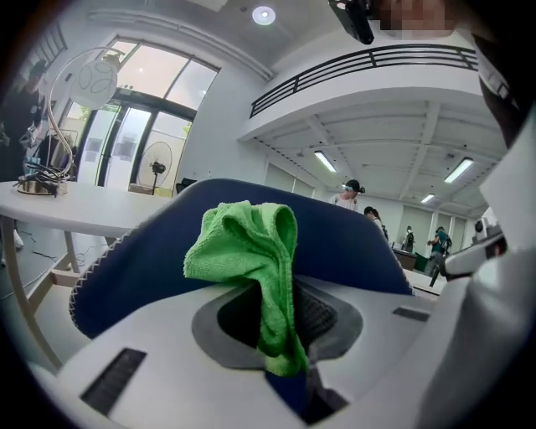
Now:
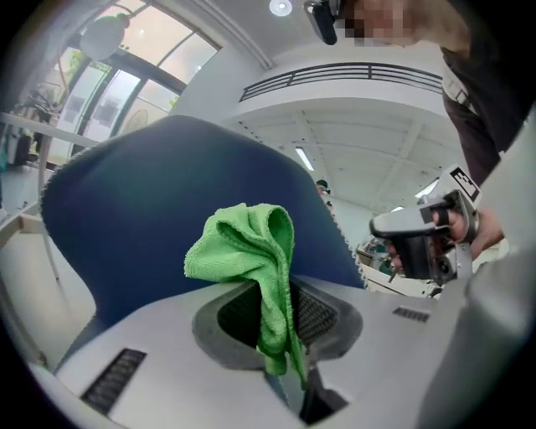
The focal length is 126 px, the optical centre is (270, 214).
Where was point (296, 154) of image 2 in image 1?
[316, 158]
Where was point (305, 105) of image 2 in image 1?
[317, 109]
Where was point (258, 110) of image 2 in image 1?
[270, 122]
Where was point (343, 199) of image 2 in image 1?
[371, 196]
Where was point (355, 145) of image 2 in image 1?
[375, 138]
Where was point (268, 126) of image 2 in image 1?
[282, 136]
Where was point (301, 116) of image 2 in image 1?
[315, 120]
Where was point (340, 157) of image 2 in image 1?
[361, 154]
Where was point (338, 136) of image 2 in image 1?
[356, 132]
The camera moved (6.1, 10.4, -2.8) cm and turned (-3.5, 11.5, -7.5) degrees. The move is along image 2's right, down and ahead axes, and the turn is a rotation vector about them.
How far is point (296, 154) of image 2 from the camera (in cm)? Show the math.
Match in image 1: (316, 158)
Lens distortion: small
Corrected for the turn = (316, 158) rotated by (3.5, -11.5, 7.5) degrees = (297, 157)
Parallax in y = 157 − 154 = 3 px, too small to triangulate
Estimated depth ≈ 390.4 cm
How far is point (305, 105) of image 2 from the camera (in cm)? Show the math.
Match in image 1: (317, 109)
Lens distortion: too large to triangulate
Estimated depth ≈ 158.0 cm
